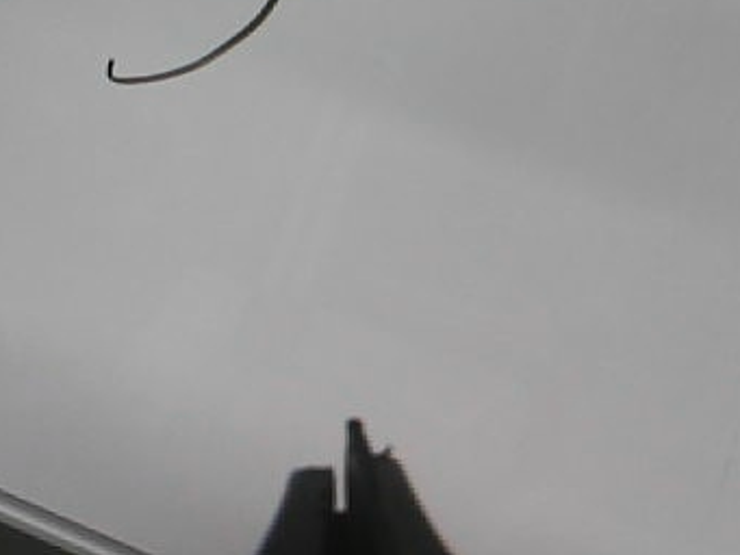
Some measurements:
Operator: How far back from the lens is the whiteboard seen at [684, 150]?
a) 22.5 cm b) 34.5 cm
Robot: b)
Operator: Give the depth of point [137, 183] relative to the camera.
a) 40.1 cm b) 85.9 cm c) 184.3 cm
Robot: a)
Operator: What depth does the camera see point [252, 478] at?
a) 15.0 cm b) 24.0 cm c) 38.4 cm
Robot: c)
Operator: How much distance separates the camera from point [491, 324]?
a) 71.1 cm b) 37.6 cm
Robot: b)
Operator: Looking at this photo, what's the depth of point [719, 159]?
a) 14.5 cm b) 34.2 cm c) 22.3 cm
Robot: b)
Operator: Depth estimate for point [582, 124], please.
a) 35.2 cm b) 71.0 cm
Robot: a)
